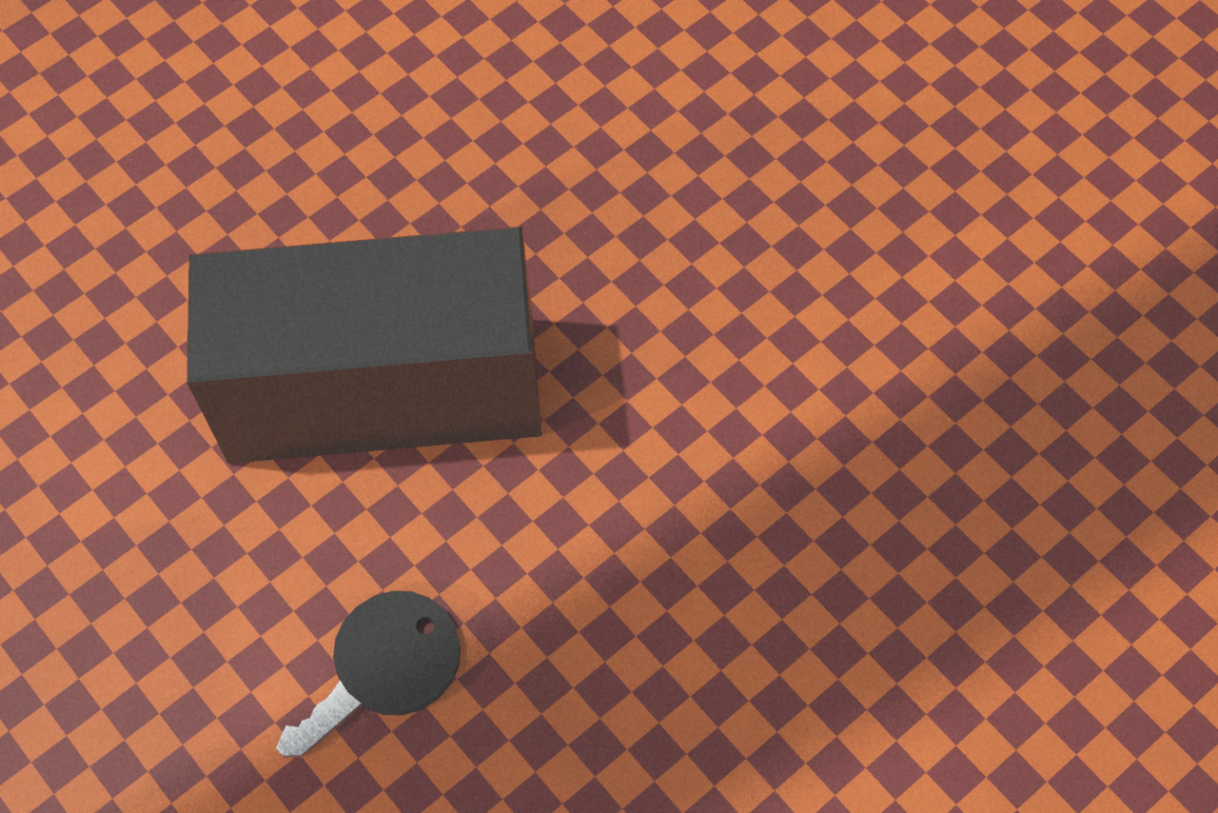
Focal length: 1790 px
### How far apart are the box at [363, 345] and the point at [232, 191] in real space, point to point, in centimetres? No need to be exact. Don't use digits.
nine centimetres

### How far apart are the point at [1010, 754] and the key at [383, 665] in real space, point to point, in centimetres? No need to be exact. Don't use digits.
thirteen centimetres

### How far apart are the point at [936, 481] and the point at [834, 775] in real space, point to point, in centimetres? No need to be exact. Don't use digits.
seven centimetres

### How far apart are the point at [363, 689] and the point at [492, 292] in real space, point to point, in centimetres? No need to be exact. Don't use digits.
nine centimetres

